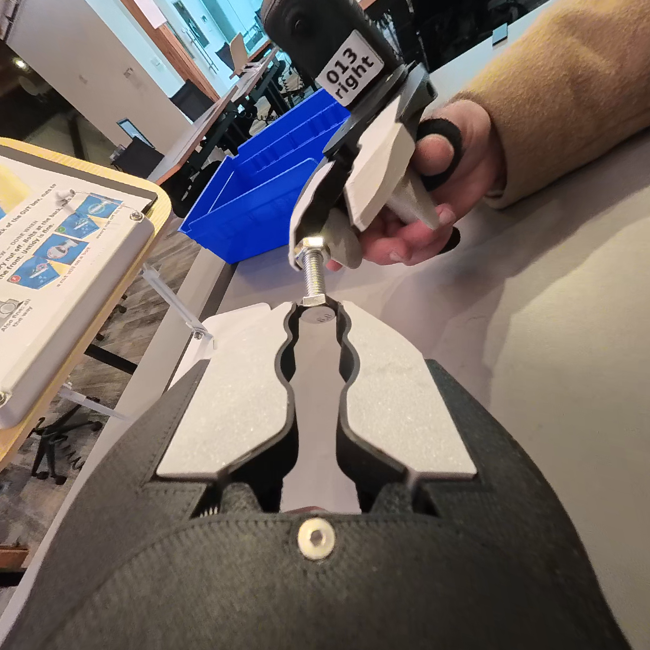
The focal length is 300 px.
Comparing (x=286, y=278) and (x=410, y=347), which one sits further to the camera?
(x=286, y=278)

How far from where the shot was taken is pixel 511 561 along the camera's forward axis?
0.153ft

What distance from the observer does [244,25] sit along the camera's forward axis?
197.15 inches

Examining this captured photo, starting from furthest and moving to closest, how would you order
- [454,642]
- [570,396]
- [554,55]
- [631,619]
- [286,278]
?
[286,278] > [554,55] > [570,396] > [631,619] > [454,642]

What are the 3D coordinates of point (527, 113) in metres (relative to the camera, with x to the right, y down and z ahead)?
(0.148, -0.154, 0.226)

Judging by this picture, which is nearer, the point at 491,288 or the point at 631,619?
the point at 631,619

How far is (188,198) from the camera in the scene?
2.494 m

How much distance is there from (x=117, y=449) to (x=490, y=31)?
8.857 ft

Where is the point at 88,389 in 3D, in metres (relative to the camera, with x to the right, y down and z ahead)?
(-2.248, 0.616, 2.779)

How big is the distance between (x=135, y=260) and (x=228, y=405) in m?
0.288

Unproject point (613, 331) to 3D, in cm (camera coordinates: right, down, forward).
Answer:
(17.4, 0.4, 18.4)

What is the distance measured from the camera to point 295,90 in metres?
3.902

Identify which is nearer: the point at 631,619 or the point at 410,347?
the point at 410,347

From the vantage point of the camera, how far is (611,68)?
0.701 feet

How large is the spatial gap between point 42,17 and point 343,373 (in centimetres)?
795.0

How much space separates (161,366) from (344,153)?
43.9 cm

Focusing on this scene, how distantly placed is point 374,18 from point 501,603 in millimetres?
1815

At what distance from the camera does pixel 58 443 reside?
95.08 inches

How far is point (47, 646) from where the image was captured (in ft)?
0.122

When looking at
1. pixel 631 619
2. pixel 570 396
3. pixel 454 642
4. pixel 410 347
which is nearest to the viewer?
pixel 454 642

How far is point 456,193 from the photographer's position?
0.234m

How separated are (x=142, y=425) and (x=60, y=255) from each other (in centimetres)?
30.2

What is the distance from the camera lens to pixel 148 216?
32.6cm
